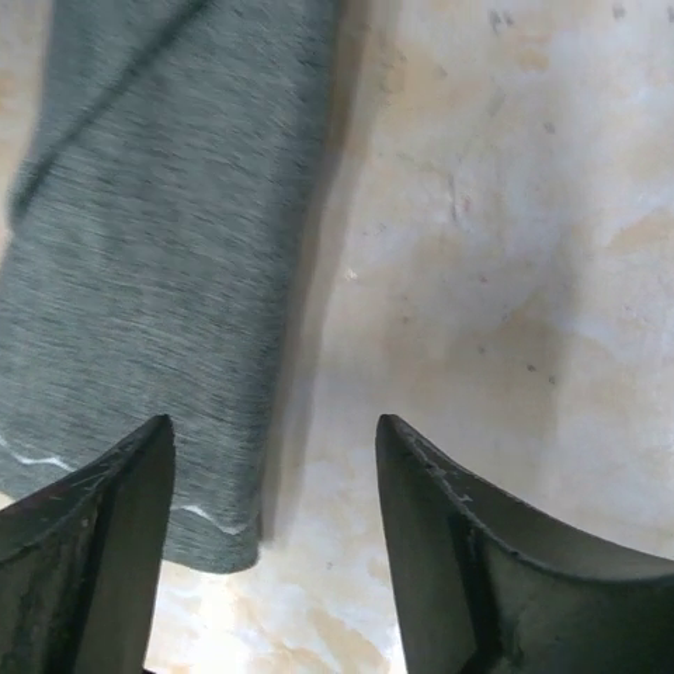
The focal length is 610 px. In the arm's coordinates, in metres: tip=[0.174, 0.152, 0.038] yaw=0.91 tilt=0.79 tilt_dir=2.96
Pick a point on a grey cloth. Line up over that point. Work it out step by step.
Grey cloth: pixel (164, 186)
Where the gripper would land: (320, 394)
Gap right in the image ≈ -0.034 m
Gap up in the image ≈ 0.058 m
Image right, in the arm's axes = (cos(yaw), sin(yaw)) = (cos(0.91), sin(0.91)) = (0.614, 0.790)
Image up, in the arm's axes = (-sin(yaw), cos(yaw)) = (-0.790, 0.614)
Move = gap right × image right + gap up × image up = -0.034 × (0.614, 0.790) + 0.058 × (-0.790, 0.614) = (-0.067, 0.009) m
Goal = tip + move = (0.174, 0.152) + (-0.067, 0.009) = (0.107, 0.161) m
Distance to move = √((-0.067)² + 0.009²) = 0.068 m
Lined up already (within 0.02 m)? 0.068 ≥ 0.02, so no
